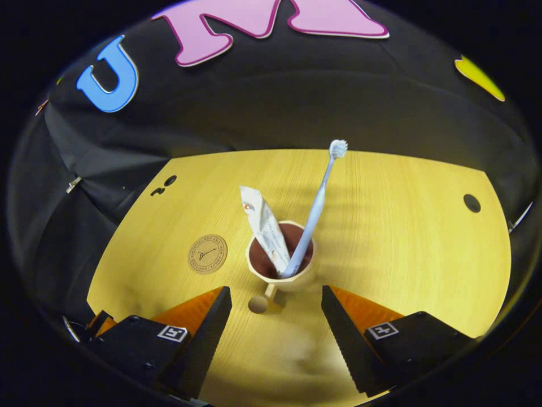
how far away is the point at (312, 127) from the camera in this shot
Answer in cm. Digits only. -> 36.4
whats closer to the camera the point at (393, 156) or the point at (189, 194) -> point at (393, 156)
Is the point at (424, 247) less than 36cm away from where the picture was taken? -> yes
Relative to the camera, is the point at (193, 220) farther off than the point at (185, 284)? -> yes
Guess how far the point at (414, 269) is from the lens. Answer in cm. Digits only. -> 19.4
